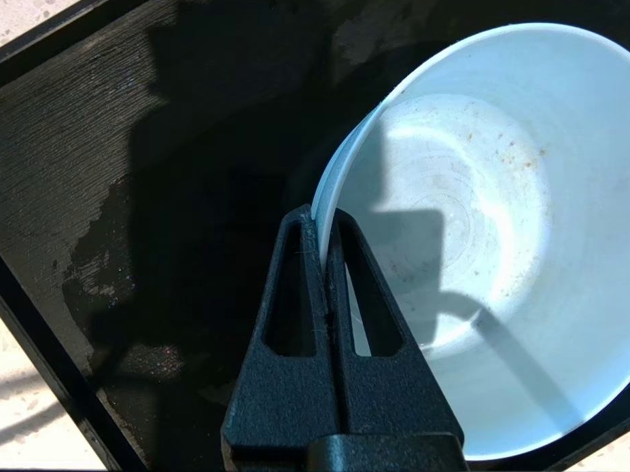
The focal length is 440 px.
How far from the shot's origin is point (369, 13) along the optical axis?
6.95 inches

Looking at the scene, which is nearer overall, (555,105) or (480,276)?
(555,105)

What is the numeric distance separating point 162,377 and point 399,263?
104mm

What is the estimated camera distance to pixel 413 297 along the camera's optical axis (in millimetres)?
175

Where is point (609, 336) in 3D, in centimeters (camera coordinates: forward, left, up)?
(15.1, -9.6, -3.3)

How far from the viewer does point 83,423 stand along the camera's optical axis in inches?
6.09

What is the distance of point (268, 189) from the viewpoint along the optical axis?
0.172 meters

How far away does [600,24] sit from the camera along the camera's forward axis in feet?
0.633

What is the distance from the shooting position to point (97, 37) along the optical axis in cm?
15.7

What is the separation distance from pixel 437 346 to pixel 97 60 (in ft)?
0.552

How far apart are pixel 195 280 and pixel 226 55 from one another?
8.7cm

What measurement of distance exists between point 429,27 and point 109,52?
12.5cm

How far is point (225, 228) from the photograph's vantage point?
170 millimetres

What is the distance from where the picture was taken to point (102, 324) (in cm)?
16.5

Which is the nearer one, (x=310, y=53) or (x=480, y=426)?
(x=480, y=426)

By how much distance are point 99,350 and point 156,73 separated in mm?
109

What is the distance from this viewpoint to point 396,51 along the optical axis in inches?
7.07

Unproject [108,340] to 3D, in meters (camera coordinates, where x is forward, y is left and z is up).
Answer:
(0.165, 0.081, -0.041)

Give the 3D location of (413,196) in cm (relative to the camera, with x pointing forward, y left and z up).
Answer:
(16.9, -3.7, 1.5)

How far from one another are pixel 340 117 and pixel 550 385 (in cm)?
12.1
